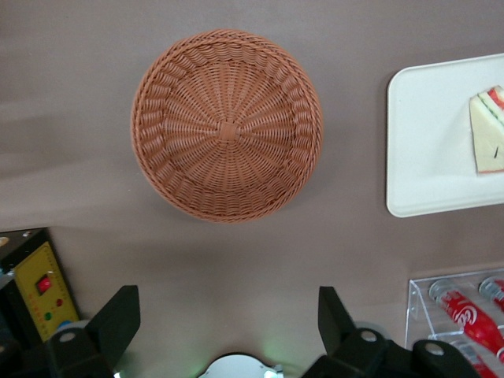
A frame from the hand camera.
gripper approach offset of the basket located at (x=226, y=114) (inches): 14.1
lateral gap from the fingertips to the basket (inches): 1.2 to the left
TCP vertical move in camera frame for the basket: up
